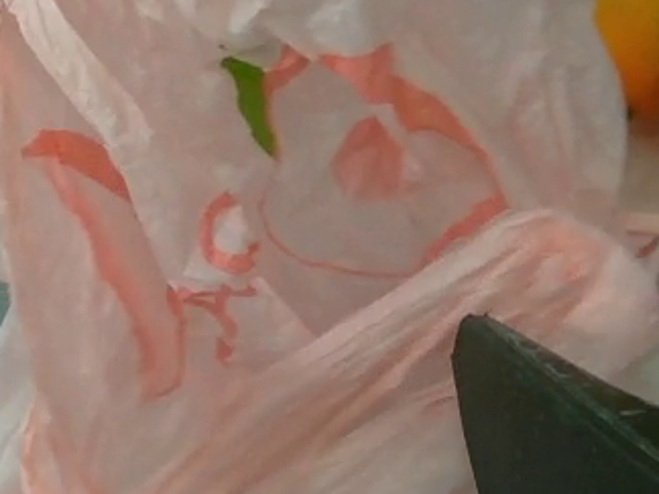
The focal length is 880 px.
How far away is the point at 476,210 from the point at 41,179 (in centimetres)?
9.1

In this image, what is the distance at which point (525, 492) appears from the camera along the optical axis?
12.1 cm

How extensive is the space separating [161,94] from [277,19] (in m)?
0.025

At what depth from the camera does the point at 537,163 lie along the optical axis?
193 mm

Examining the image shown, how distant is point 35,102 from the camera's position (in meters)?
0.155

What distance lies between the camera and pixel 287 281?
17.6cm

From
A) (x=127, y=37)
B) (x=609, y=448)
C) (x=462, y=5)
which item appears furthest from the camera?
(x=462, y=5)

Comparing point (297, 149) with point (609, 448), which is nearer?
point (609, 448)

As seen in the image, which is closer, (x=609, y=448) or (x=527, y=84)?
(x=609, y=448)

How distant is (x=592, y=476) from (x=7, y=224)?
0.107 meters

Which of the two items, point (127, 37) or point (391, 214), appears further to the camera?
point (391, 214)

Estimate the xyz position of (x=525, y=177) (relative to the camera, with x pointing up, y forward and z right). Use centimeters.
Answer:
(1.5, 19.3, 4.1)

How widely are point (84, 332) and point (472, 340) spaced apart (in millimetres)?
70

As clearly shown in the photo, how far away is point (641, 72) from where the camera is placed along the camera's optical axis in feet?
1.029

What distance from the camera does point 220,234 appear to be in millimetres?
167

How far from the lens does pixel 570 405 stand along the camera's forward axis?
0.108m

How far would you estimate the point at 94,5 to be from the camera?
149mm

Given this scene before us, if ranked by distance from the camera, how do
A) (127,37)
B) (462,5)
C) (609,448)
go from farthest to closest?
1. (462,5)
2. (127,37)
3. (609,448)

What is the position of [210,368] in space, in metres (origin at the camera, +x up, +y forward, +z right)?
(-0.023, 0.168, -0.023)

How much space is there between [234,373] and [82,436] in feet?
0.102

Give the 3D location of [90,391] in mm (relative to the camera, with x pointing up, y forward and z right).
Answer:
(-27, 161, -45)

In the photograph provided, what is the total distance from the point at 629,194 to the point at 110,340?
0.753 feet

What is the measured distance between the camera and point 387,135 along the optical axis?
0.594ft
